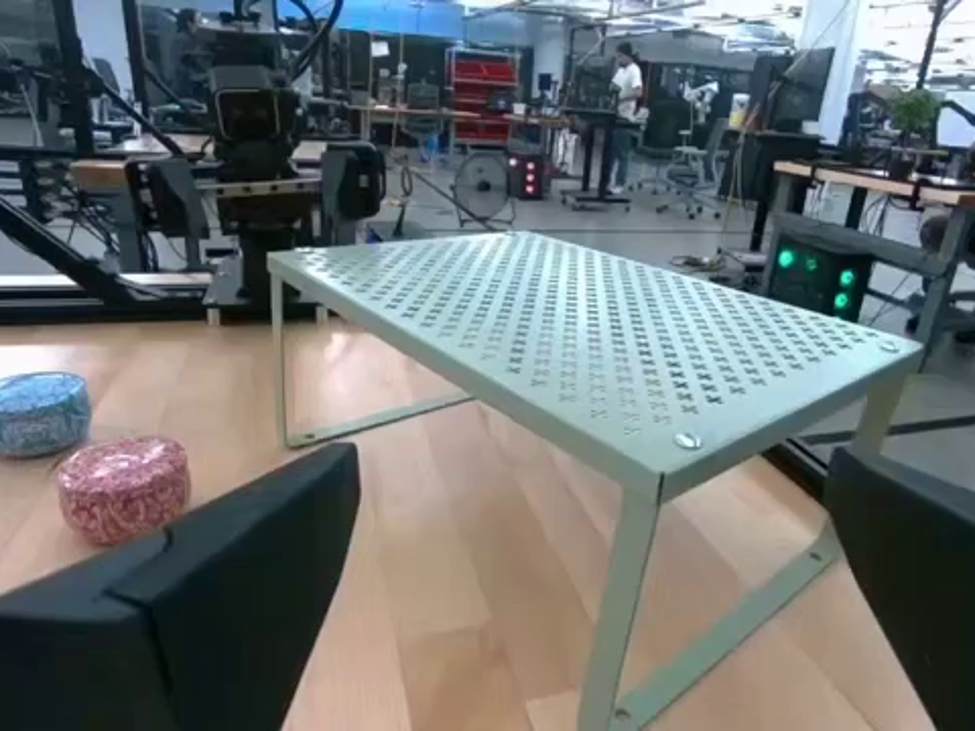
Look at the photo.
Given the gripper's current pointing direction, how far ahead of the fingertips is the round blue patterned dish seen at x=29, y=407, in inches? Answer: 11.0
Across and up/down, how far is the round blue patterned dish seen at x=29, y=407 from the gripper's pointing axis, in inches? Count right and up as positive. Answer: -13.1, -4.4
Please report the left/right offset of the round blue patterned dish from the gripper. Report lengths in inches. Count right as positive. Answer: -13.1
